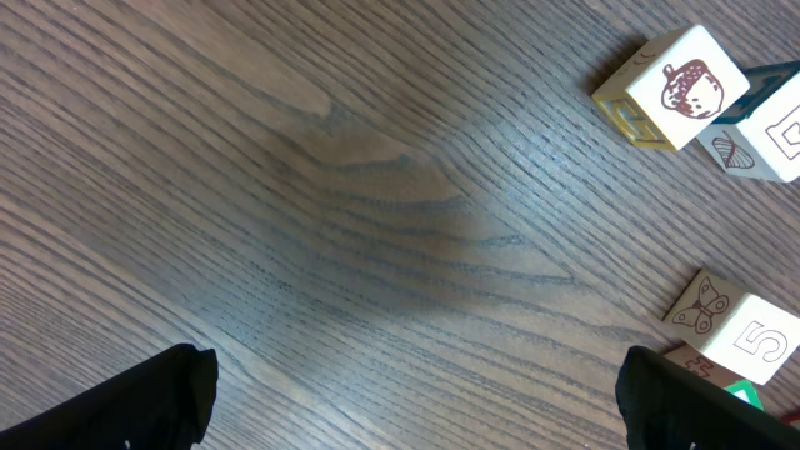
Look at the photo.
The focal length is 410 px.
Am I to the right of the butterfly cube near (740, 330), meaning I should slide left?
No
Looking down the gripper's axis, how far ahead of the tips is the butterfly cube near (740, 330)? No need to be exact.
0.05 metres
